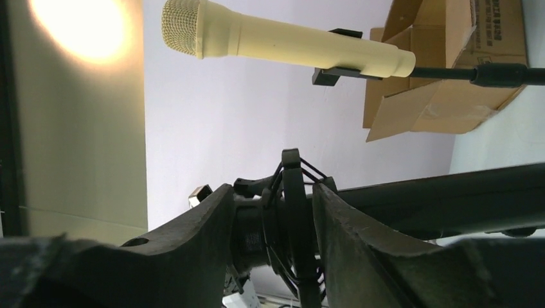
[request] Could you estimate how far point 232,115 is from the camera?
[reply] 865 mm.
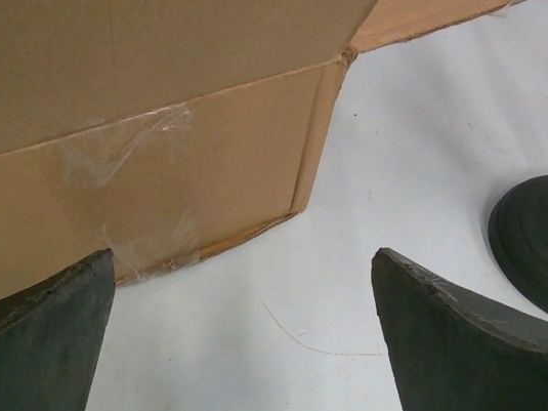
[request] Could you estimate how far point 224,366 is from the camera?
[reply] 234 mm.
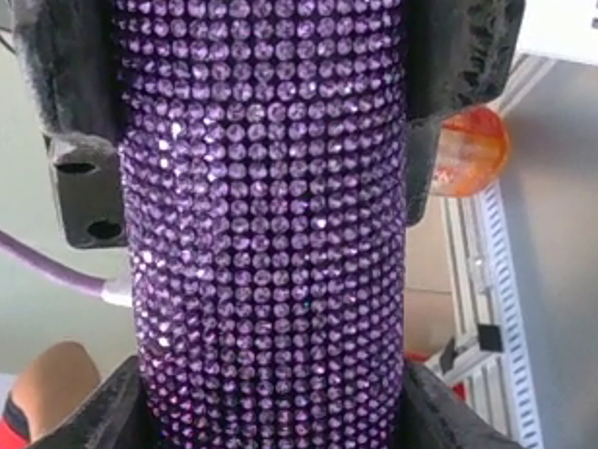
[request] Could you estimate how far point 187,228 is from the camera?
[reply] 104 mm.
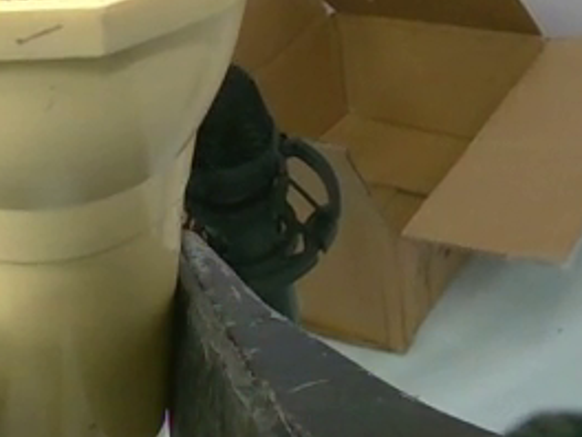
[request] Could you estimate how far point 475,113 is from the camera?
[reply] 928 mm.
